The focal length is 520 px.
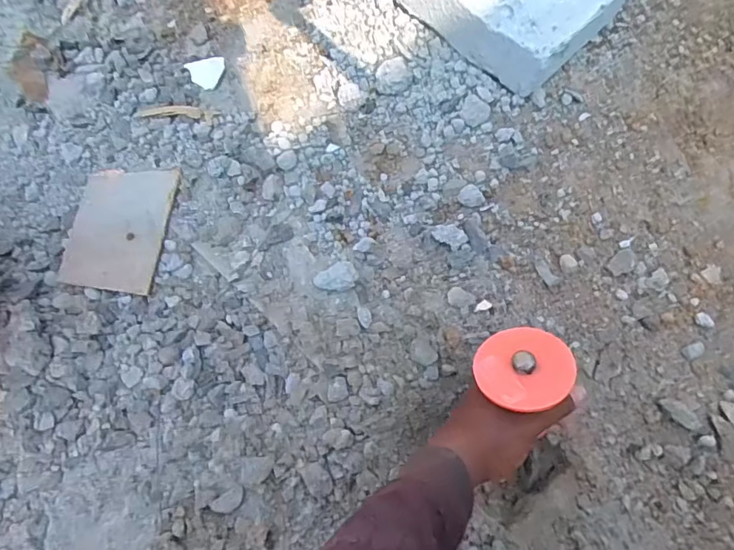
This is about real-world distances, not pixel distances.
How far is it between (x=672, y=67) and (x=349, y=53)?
1.315 ft

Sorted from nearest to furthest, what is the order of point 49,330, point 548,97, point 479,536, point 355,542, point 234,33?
point 355,542
point 479,536
point 49,330
point 548,97
point 234,33

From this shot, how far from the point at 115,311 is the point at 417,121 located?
40.9 centimetres

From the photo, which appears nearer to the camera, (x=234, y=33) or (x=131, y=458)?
(x=131, y=458)

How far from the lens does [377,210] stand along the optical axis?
62.6 cm

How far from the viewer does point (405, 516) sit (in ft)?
1.038

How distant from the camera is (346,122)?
631 mm

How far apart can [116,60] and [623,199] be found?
2.176 feet

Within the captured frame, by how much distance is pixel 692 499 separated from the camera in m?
0.520

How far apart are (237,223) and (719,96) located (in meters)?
0.606

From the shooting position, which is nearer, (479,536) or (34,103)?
(479,536)

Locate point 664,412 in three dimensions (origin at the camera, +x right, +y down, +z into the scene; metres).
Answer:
(0.301, 0.140, 0.532)

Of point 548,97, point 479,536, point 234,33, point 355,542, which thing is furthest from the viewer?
point 234,33

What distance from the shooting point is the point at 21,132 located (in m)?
0.660

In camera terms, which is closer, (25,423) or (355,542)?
(355,542)

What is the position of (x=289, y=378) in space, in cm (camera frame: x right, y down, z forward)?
(-8.3, 11.0, 56.0)

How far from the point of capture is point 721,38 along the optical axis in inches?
26.55

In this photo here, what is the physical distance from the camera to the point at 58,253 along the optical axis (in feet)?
1.986

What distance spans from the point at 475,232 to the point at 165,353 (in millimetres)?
367

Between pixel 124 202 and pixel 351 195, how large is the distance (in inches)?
10.47

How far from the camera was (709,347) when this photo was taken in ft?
1.795

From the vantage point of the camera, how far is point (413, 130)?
2.031 ft

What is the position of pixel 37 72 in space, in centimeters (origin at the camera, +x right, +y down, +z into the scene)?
(-43.2, -26.5, 68.6)
